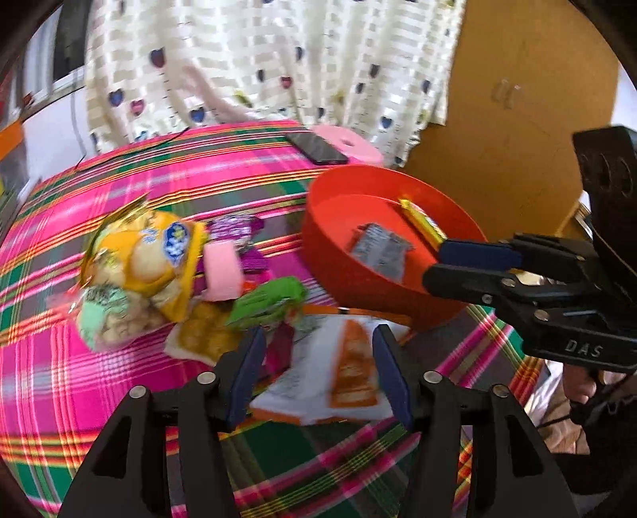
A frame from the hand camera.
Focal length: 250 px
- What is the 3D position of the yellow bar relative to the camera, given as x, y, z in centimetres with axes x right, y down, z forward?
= (13.4, -5.8, 28.6)
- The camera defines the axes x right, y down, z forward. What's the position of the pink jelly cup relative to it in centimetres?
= (-6.9, 0.3, 17.2)
